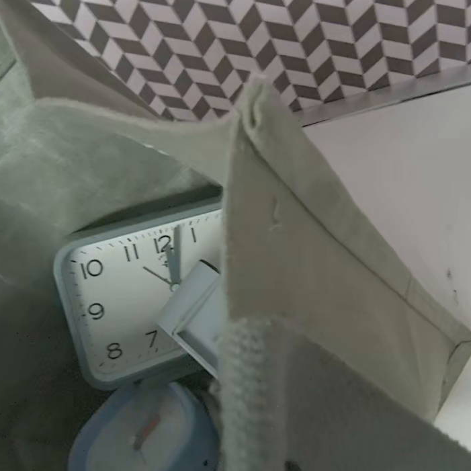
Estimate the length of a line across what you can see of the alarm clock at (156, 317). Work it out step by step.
Actual size ~ 9.5 cm
Edges: (132, 220), (171, 378)
Apparent size = sqrt((171 - 132)**2 + (378 - 220)**2) = 163 px
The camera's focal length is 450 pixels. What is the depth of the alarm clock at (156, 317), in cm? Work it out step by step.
Depth = focal length * actual size / apparent size = 450 * 9.5 / 163 = 26.2 cm
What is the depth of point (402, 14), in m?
0.413
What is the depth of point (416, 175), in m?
0.428
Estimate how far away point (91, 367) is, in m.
0.264
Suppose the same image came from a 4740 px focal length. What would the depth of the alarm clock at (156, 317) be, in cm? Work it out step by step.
Depth = focal length * actual size / apparent size = 4740 * 9.5 / 163 = 276.3 cm
